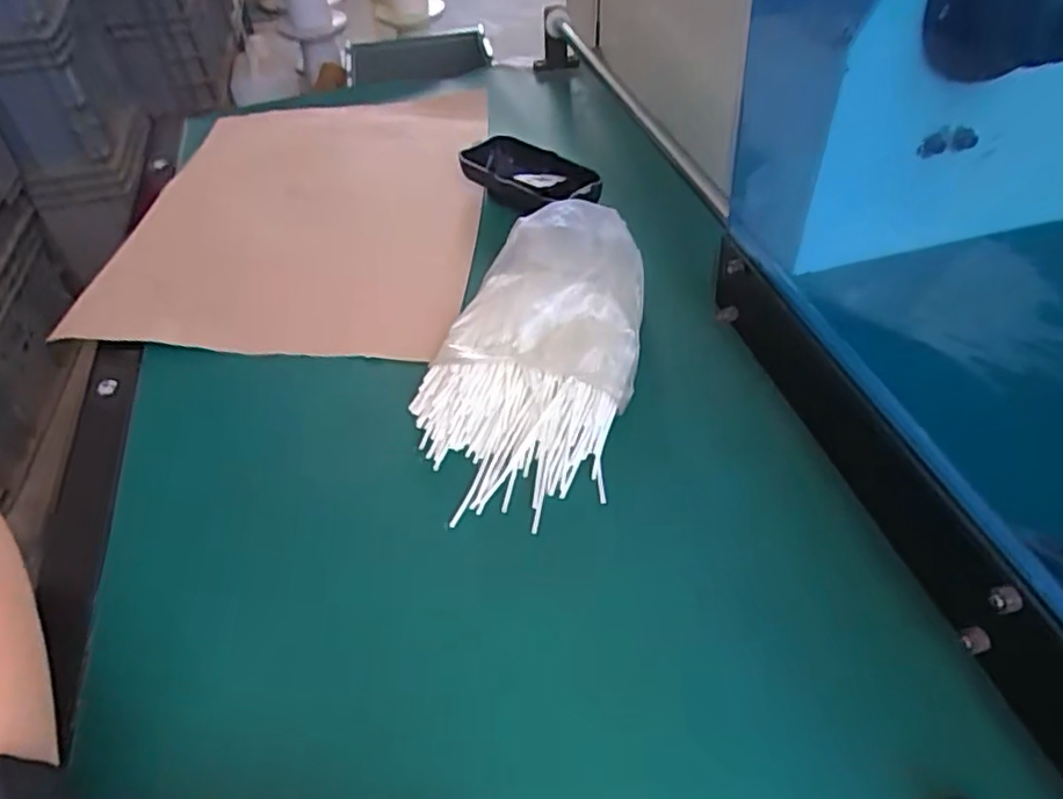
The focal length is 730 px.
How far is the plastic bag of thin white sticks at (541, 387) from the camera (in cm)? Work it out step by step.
Edges: (562, 200), (480, 514)
Actual size: about 17.7 cm
Size in pixels = sqrt((562 - 480)^2 + (514 - 200)^2) = 325 px
Depth = focal length * actual size / size in pixels = 730 * 17.7 / 325 = 39.8 cm
